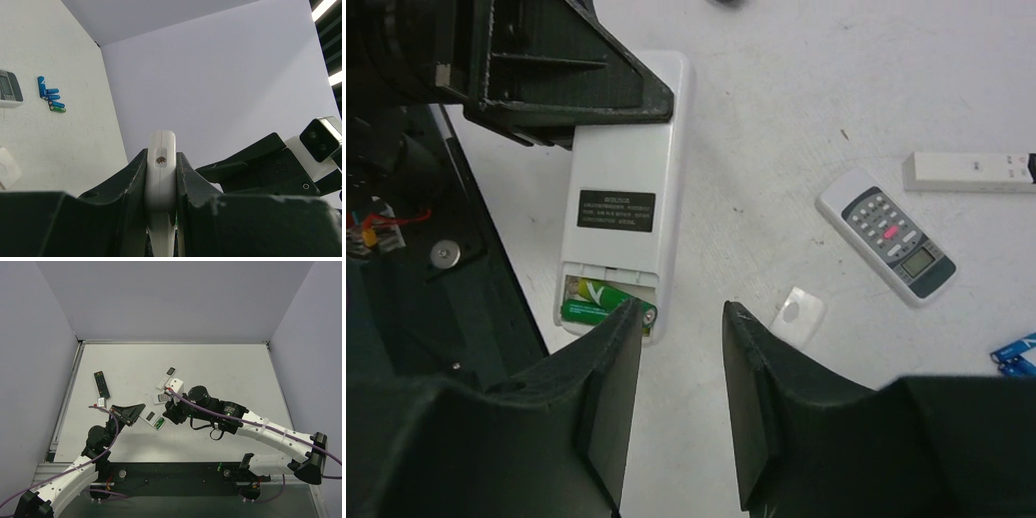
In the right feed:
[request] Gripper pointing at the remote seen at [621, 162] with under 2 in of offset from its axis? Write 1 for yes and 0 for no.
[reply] 1
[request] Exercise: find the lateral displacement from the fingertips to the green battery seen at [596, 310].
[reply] 1.5 in left.
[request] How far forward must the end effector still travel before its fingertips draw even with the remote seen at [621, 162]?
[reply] 2.9 in.
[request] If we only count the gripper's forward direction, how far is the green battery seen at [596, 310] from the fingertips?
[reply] 0.9 in.
